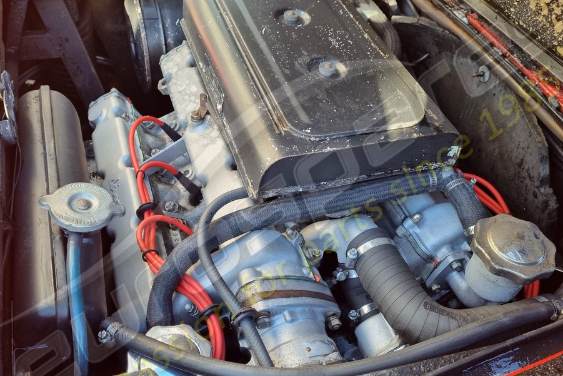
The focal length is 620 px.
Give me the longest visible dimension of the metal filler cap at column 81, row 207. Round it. approx. 0.10 meters
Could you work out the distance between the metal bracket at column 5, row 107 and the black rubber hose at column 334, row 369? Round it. approx. 0.49 meters
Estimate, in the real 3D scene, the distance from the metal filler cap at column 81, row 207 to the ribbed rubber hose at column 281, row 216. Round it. approx. 0.23 meters
